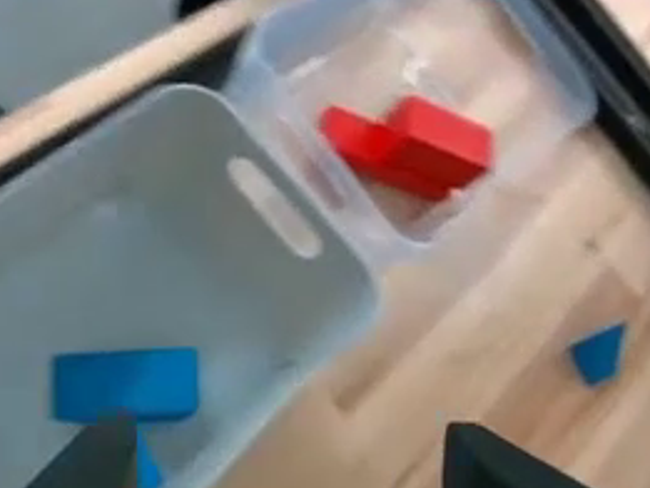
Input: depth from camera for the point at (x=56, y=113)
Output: Approximately 40.2cm.
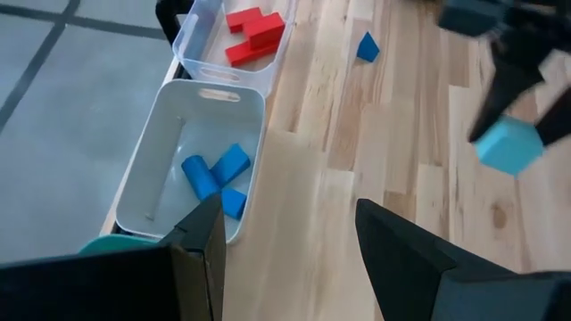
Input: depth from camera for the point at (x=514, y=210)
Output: Approximately 38.6cm.
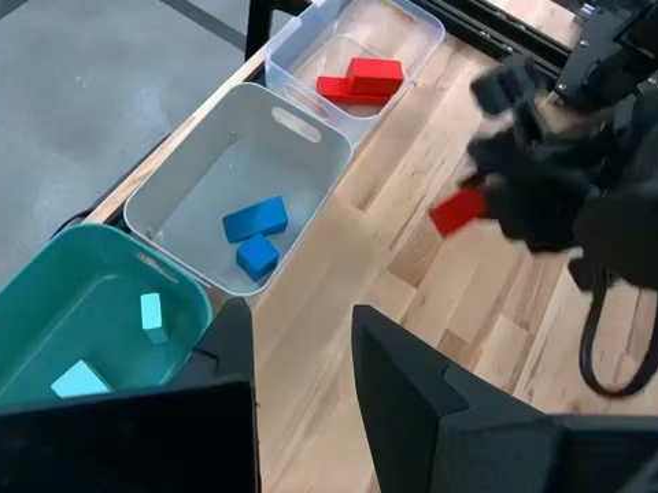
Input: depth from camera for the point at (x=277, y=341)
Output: Approximately 42.5cm.
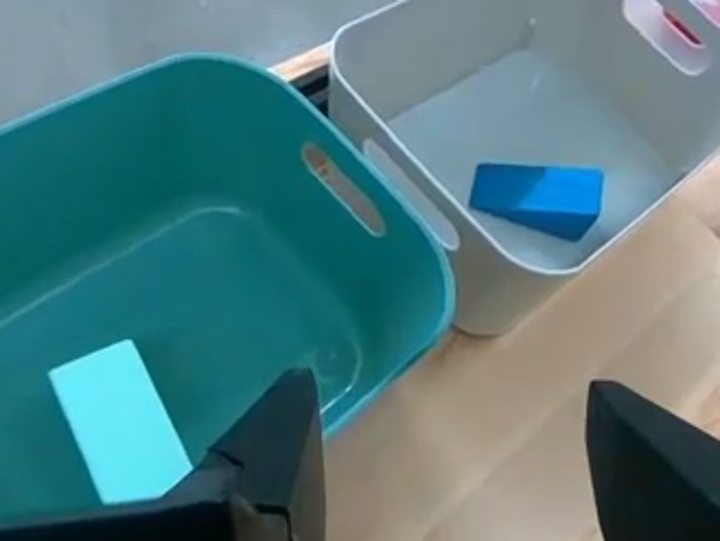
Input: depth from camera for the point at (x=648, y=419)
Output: Approximately 8.2cm.
